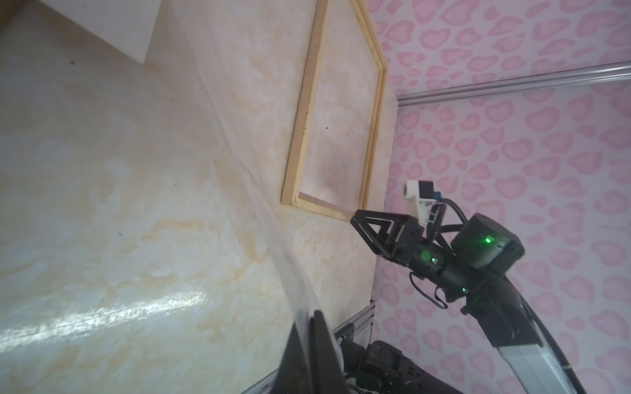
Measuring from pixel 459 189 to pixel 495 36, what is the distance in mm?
400

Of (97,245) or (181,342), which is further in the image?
(181,342)

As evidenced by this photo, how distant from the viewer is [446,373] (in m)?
0.685

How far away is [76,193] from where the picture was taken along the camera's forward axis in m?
0.157

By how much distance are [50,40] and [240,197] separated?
182 millimetres

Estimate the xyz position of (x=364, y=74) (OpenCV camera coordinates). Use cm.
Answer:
(14.5, -28.8, 55.4)

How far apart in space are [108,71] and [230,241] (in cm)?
18.1

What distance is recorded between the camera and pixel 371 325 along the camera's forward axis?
0.804 meters

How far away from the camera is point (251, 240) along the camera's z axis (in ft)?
0.968

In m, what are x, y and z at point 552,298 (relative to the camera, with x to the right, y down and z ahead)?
(0.659, 0.257, 0.592)

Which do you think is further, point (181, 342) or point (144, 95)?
point (181, 342)

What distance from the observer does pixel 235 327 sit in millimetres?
286

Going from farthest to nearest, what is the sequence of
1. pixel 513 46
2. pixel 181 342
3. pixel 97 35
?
pixel 513 46 > pixel 181 342 > pixel 97 35

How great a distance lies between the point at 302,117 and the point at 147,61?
0.674 feet

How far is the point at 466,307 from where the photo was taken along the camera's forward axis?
0.330 meters

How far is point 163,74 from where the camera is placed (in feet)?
0.640

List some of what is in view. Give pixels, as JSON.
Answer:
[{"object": "thin clear sheet", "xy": [273, 231]}]

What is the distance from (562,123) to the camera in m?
0.626
